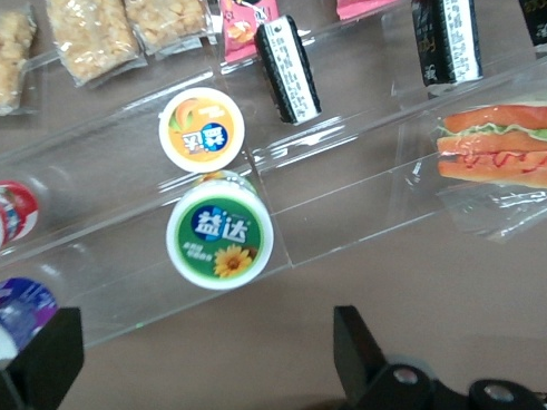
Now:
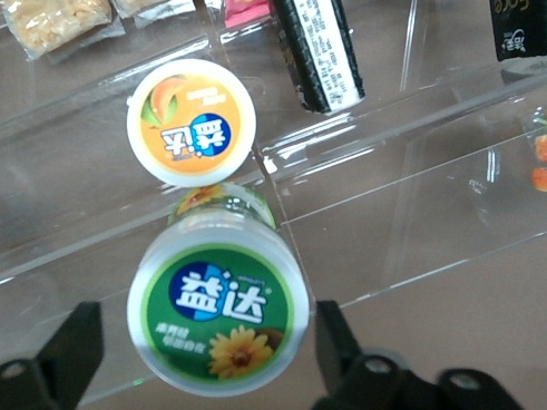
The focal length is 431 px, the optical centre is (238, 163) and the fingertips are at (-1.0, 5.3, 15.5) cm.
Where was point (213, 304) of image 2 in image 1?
[216, 231]
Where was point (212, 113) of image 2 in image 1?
[215, 122]
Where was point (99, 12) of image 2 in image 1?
[130, 51]
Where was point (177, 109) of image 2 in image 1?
[192, 120]
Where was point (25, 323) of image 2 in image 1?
[82, 272]
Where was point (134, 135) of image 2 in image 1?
[164, 137]
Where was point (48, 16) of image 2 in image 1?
[93, 53]
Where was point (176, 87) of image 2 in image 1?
[191, 106]
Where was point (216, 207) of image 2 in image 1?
[218, 179]
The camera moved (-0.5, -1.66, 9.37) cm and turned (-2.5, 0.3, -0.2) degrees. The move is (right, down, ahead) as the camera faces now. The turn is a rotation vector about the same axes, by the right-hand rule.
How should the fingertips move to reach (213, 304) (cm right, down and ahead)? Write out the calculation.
Same point in image 1: (216, 231)
Lens distortion: small
Without the rotation = (216, 231) rotated by (2.5, -0.3, 0.2) degrees = (214, 212)
Shift in y = 212 - 304 = -92 px
Pixels from centre = 212 - 163 = 49 px
Depth = (focal length * move down - pixels from centre * move ahead) / shift = (431 * (-1.66) - 49 * 9.37) / (-92) = (-715.46 - 459.13) / (-92) = -1174.59 / (-92) = 12.8 cm
Right of the camera = (x - centre x) * depth / focal length = (213 - 238) * 12.8 / 431 = -0.7 cm
Down from the camera = (y - centre y) * depth / focal length = (304 - 163) * 12.8 / 431 = 4.2 cm
Offset = (right, down, depth) - fingertips = (-0.7, 4.2, 12.8) - (-1.0, 5.3, 15.5) = (0.3, -1.1, -2.7) cm
Is that point where the fingertips would close? maybe
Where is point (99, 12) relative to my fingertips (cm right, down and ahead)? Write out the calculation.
Same point in image 1: (130, 51)
Lens distortion: small
Without the rotation = (130, 51) rotated by (2.5, -0.3, 0.2) degrees = (127, 30)
Shift in x = 127 - 99 = 28 px
Pixels from centre = 127 - 238 = -111 px
Depth = (focal length * move right - pixels from centre * move ahead) / shift = (431 * (-0.5) - (-111) * 9.37) / 28 = (-215.5 - (-1040.07)) / 28 = 824.57 / 28 = 29.4 cm
Right of the camera ≈ -9.6 cm
Down from the camera ≈ -10.4 cm
Offset = (right, down, depth) - fingertips = (-9.6, -10.4, 29.4) - (-1.0, 5.3, 15.5) = (-8.6, -15.7, 13.9) cm
Is that point where the fingertips would close? no
